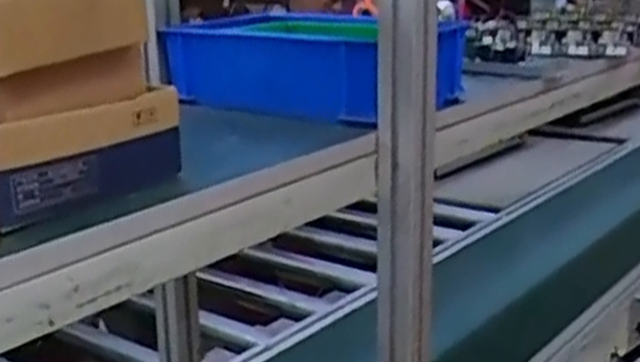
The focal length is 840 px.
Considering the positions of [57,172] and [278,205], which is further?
[278,205]

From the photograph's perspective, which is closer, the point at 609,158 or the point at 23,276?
the point at 23,276

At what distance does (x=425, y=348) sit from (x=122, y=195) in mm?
379

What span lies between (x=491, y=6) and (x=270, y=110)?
1.786 metres

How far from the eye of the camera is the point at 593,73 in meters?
1.237

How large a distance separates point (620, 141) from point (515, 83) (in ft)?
5.899

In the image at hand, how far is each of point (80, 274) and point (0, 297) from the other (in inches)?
2.29

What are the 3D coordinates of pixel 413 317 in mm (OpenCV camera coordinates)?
(92, 134, 830)

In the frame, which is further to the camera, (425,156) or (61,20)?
(425,156)

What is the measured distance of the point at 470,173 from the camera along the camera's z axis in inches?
87.86

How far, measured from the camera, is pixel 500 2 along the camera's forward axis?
2.492 m

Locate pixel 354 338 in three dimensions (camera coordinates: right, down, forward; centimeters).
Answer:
(4.6, 21.4, 114.5)

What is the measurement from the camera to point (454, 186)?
2216 mm

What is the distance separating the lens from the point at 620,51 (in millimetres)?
1292

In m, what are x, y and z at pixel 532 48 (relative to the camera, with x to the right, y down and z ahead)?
(0.328, -0.203, 1.317)

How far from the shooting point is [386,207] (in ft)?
2.596

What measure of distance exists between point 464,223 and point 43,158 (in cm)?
149.5

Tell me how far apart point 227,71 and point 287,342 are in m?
0.458

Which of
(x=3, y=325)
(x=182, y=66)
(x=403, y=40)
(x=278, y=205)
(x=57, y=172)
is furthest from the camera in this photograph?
(x=182, y=66)

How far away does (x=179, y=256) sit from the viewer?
1.988ft

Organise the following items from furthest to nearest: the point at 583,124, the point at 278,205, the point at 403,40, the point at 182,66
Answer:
1. the point at 583,124
2. the point at 182,66
3. the point at 403,40
4. the point at 278,205

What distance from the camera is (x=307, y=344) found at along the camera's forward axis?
118.4cm

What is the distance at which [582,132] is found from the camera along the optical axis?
259.4cm
